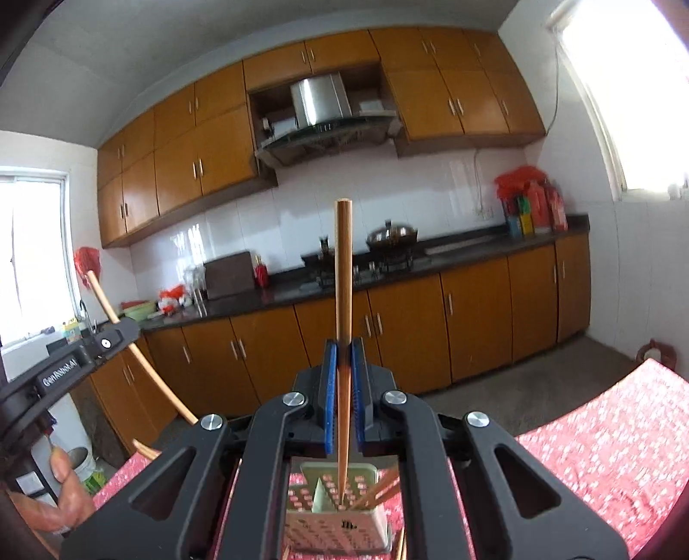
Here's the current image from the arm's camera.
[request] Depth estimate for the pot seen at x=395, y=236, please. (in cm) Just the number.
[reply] 145
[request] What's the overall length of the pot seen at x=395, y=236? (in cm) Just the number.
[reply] 29
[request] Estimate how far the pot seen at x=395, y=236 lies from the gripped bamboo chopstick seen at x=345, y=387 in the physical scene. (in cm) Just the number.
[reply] 139
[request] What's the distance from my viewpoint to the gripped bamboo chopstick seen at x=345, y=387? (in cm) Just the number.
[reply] 12
